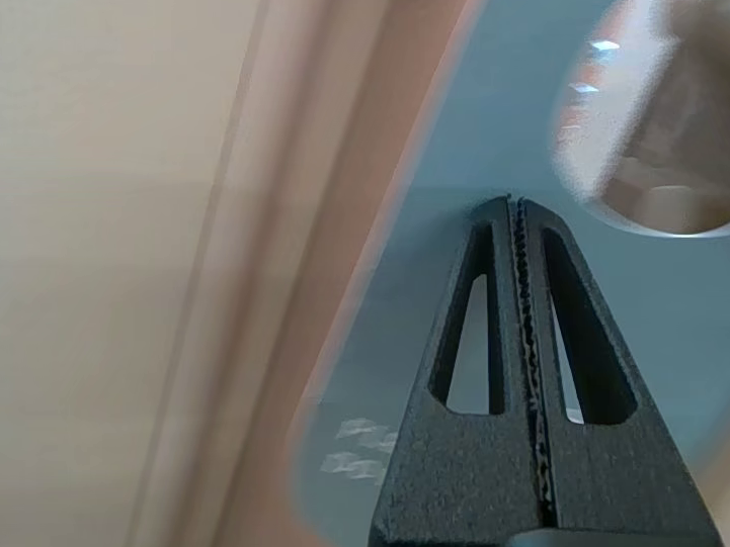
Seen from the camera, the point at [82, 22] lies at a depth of 15 in.
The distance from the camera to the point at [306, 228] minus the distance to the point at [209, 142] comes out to 5 in.
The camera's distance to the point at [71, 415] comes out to 21 in.
